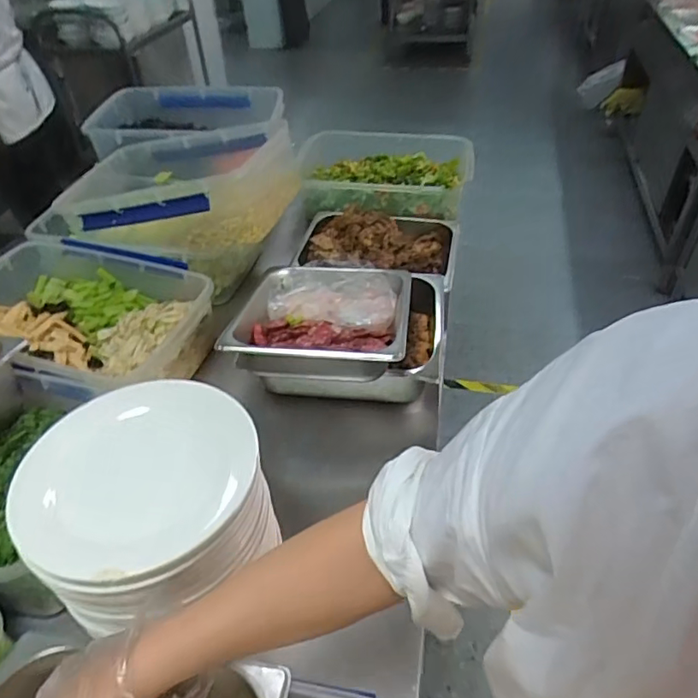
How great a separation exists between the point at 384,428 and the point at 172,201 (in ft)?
1.818

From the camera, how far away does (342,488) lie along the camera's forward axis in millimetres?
979

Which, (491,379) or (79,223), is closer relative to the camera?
(79,223)

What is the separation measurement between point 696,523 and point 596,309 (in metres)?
2.304

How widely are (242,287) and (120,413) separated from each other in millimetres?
630

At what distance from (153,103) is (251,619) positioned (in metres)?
1.291

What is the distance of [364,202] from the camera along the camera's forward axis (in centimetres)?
121.6

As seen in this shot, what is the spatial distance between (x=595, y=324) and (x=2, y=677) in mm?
2255

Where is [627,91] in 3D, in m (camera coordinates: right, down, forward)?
(1.135, -1.048, 2.271)

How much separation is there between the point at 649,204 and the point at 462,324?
3.165 feet

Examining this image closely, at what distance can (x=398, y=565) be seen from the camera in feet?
1.216

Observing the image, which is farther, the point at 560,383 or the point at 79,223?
the point at 79,223

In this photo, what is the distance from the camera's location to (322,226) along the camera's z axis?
4.006ft

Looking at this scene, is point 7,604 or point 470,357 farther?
point 470,357

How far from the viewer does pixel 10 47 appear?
1.838 m

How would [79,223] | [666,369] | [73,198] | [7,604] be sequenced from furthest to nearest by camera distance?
[73,198]
[79,223]
[7,604]
[666,369]

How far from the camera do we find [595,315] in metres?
2.316

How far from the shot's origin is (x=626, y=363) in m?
0.250

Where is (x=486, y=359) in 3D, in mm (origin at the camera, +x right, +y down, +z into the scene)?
(542, 42, 2200)

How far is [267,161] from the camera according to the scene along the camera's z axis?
980 millimetres

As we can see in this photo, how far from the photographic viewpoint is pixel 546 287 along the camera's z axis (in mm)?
2236

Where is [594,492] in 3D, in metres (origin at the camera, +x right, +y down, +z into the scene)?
(0.102, 0.059, 0.231)

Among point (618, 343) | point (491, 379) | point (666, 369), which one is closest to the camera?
point (666, 369)
